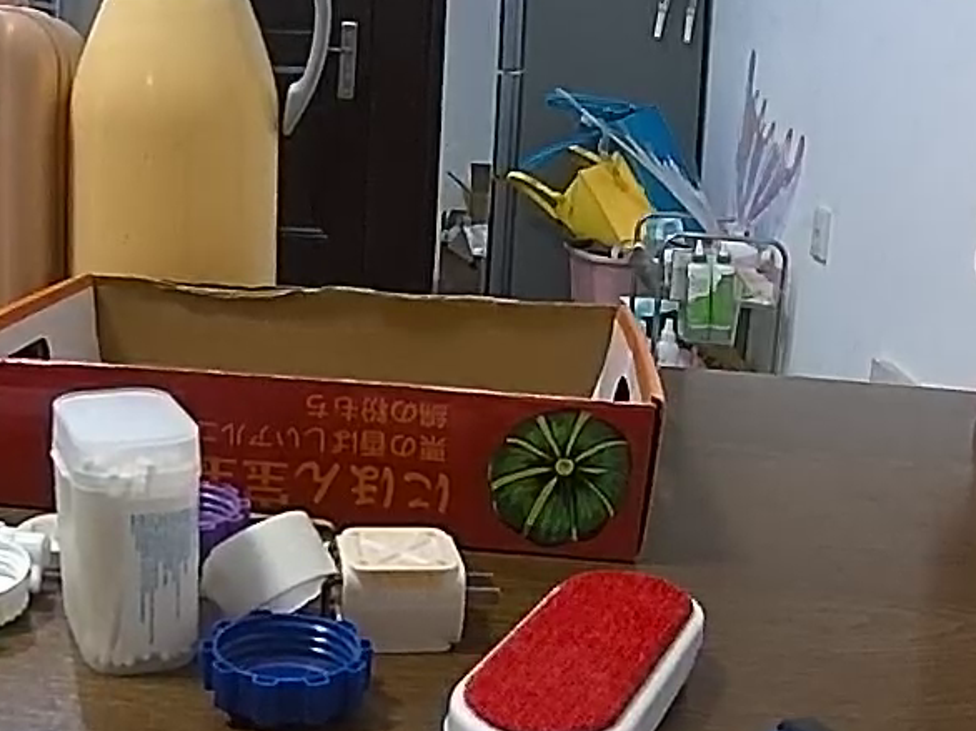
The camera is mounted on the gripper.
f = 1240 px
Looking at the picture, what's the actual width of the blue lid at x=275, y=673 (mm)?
About 52 mm across.
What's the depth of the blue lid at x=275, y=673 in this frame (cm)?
The camera is 37.6 cm from the blue lid at x=275, y=673.
